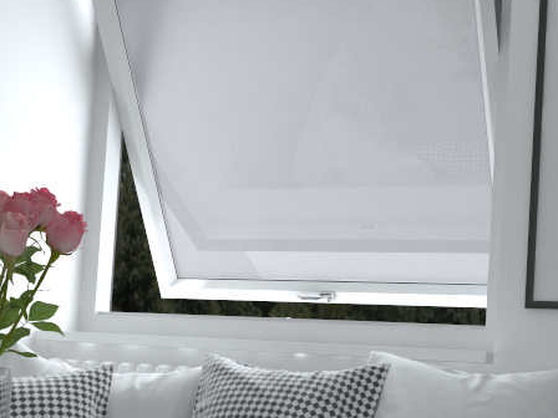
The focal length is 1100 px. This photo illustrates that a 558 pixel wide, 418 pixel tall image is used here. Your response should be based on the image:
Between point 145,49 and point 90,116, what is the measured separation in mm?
290

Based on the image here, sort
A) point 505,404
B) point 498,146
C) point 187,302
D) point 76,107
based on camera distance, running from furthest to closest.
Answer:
point 187,302, point 76,107, point 498,146, point 505,404

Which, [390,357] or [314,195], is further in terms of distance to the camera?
[314,195]

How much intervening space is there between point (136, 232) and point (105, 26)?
513cm

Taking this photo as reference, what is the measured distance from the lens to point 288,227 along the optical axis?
3628 mm

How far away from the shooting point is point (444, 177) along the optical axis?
3.33 meters

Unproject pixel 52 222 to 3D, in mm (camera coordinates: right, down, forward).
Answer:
(-334, 20, 1644)

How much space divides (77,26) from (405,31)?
42.9 inches

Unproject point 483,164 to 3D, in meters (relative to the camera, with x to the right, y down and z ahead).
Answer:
(0.60, -0.13, 3.26)

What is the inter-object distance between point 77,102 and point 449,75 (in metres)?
1.21

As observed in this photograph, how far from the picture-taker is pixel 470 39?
315 cm

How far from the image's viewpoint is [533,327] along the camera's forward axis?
2792mm

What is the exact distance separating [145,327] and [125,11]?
3.31 feet

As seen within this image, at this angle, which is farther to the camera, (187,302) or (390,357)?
(187,302)

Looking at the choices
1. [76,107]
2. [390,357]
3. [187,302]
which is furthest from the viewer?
[187,302]

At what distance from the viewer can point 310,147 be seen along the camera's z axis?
3485 mm

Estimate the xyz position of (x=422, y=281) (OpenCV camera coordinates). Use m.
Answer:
(0.46, 0.23, 3.49)

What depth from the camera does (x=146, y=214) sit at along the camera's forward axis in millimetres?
3813

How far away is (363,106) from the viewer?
336cm

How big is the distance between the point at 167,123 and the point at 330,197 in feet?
1.98

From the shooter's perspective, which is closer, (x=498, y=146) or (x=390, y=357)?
(x=390, y=357)

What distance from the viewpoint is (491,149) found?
3.22 metres

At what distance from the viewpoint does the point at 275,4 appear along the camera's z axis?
11.0 feet
